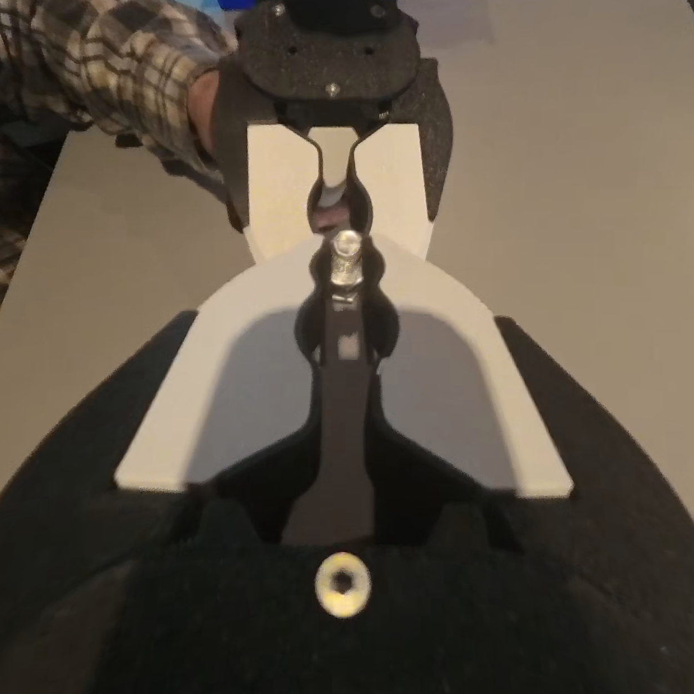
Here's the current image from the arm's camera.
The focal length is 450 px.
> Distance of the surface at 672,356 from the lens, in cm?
28.4 centimeters
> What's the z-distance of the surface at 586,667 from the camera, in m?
0.049 meters
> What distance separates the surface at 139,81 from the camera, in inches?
10.3 inches
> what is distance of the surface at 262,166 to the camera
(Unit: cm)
15.9 centimeters
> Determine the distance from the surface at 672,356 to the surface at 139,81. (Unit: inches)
14.8 inches
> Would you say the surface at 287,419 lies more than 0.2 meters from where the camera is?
no
